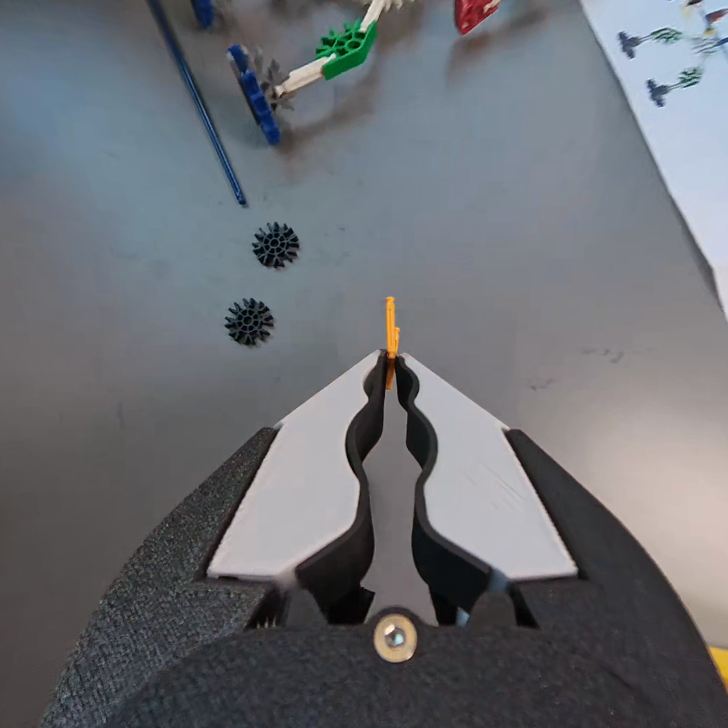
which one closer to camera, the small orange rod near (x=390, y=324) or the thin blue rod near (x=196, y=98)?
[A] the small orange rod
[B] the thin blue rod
[A] the small orange rod
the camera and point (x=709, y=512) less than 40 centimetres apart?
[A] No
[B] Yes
[B] Yes
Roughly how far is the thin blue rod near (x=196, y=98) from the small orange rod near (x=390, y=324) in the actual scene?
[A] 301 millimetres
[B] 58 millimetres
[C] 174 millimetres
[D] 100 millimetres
[C] 174 millimetres
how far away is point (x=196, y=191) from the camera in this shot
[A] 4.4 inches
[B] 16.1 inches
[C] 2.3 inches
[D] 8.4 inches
[D] 8.4 inches
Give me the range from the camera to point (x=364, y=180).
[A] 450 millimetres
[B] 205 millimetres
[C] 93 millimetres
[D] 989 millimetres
[B] 205 millimetres
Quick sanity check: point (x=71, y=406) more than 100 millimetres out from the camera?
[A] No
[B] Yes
[B] Yes
